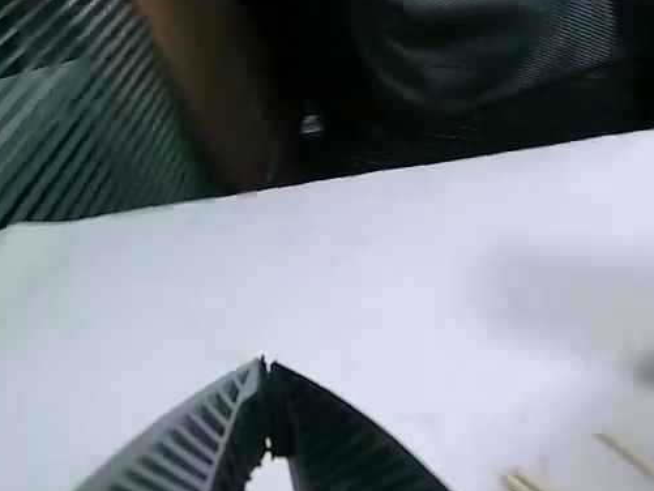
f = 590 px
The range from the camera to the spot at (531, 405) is 31.1 centimetres.
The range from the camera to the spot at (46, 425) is 37.2 centimetres.
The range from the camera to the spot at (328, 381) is 34.2 centimetres.
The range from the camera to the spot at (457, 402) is 31.8 centimetres.
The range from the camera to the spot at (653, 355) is 31.8 centimetres.
